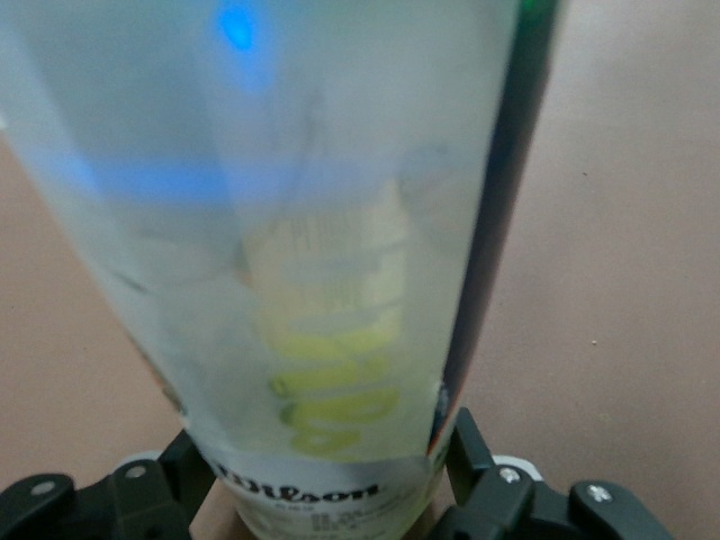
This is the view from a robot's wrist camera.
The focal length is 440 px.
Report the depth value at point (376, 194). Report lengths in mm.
I'd estimate 84 millimeters.

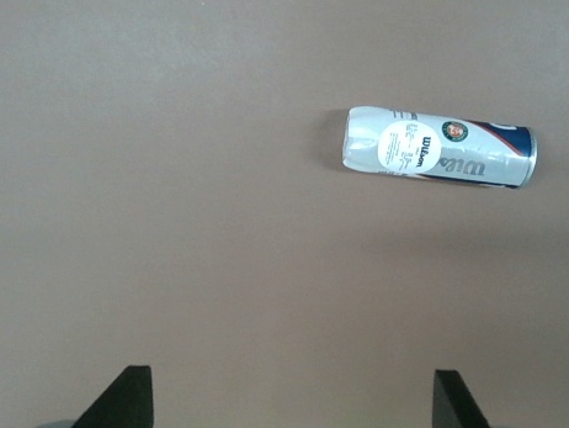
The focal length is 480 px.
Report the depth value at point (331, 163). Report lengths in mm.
I'd estimate 602 millimeters.

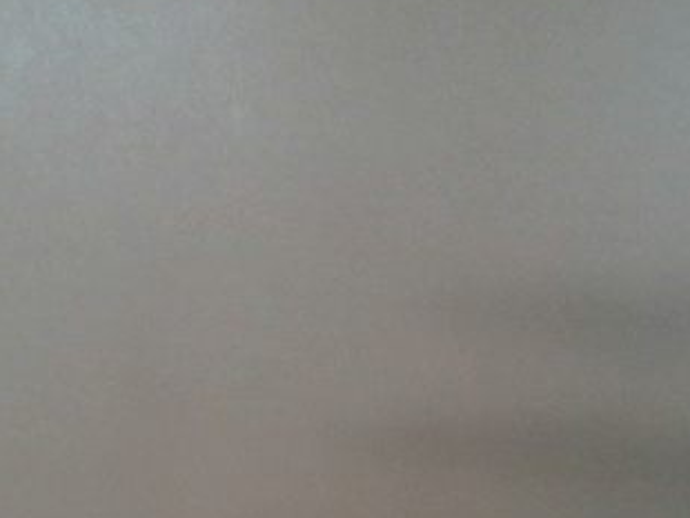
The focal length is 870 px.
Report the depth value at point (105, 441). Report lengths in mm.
I'd estimate 605 millimeters.

